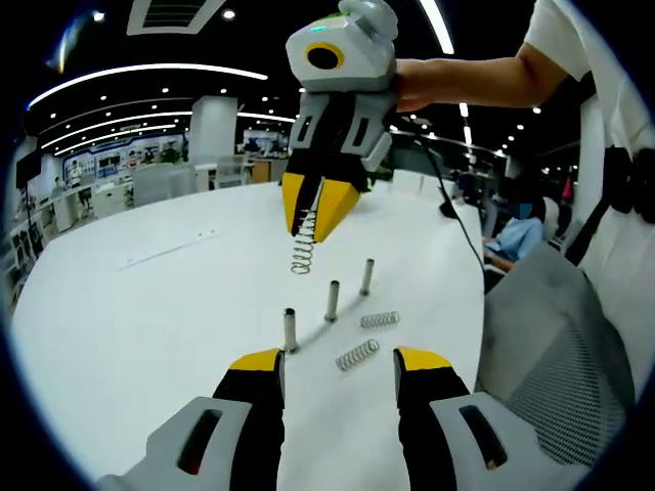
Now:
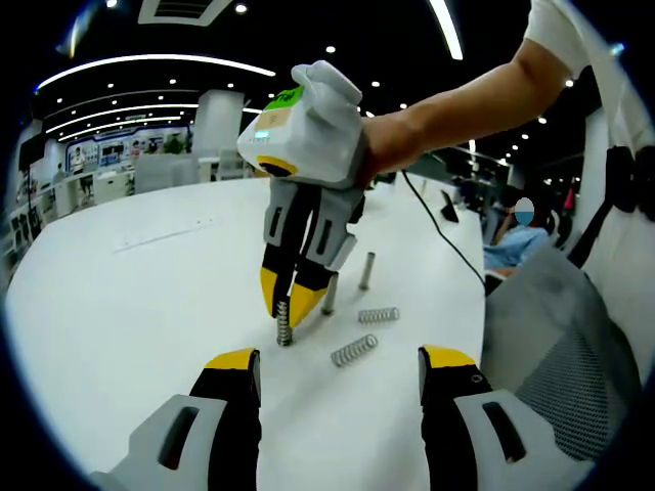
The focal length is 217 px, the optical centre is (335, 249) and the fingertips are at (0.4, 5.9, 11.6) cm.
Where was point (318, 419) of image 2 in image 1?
[326, 422]
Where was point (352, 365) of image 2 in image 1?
[356, 369]
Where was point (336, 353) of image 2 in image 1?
[340, 359]
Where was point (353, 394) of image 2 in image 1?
[357, 396]
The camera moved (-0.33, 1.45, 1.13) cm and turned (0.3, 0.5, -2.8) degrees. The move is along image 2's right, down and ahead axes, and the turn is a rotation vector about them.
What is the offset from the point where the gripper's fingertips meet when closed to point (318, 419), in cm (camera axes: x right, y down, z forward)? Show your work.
In image 1: (326, 422)
Lens distortion: too large to triangulate
Depth ≈ 13.7 cm
Right of the camera ≈ -1.4 cm
Down from the camera ≈ 13.9 cm
From the fingertips = (right, down, depth) - fingertips = (-1.4, 13.9, 13.7) - (0.4, 5.9, 11.6) = (-1.8, 8.0, 2.1) cm
Between the fingers? no
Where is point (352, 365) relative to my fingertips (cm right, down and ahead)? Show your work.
In image 1: (356, 369)
Lens distortion: too large to triangulate
Depth ≈ 19.6 cm
Right of the camera ≈ 1.7 cm
Down from the camera ≈ 11.7 cm
From the fingertips = (right, down, depth) - fingertips = (1.7, 11.7, 19.6) - (0.4, 5.9, 11.6) = (1.3, 5.8, 8.0) cm
Between the fingers? no
